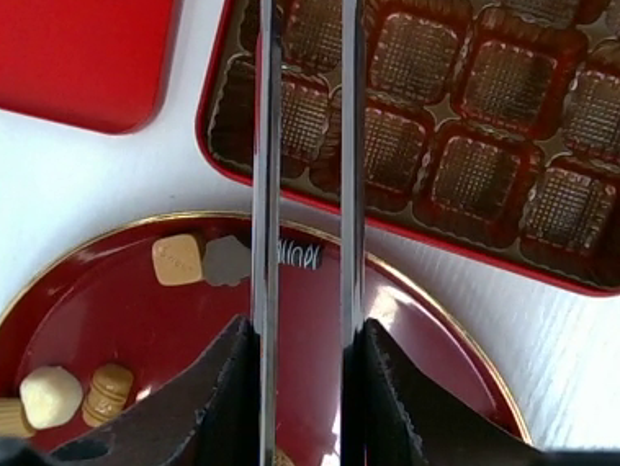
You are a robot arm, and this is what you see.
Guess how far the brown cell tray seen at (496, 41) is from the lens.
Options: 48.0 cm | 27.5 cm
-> 27.5 cm
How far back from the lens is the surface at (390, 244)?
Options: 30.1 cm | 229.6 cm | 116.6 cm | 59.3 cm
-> 30.1 cm
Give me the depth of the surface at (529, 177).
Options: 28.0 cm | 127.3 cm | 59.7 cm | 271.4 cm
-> 28.0 cm
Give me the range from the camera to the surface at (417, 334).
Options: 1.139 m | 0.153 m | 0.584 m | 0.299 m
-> 0.299 m
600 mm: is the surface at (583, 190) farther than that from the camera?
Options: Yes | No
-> No
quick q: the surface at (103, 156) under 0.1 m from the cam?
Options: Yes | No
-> No
